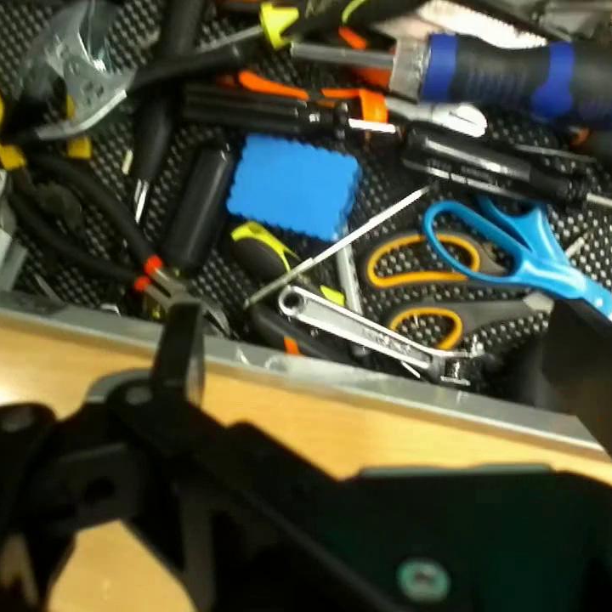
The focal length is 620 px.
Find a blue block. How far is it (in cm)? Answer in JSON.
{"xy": [297, 179], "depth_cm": 37.1}
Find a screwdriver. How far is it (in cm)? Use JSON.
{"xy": [584, 86], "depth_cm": 32.0}
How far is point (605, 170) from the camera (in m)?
0.368
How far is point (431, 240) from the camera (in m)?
0.381
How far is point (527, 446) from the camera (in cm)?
30.3
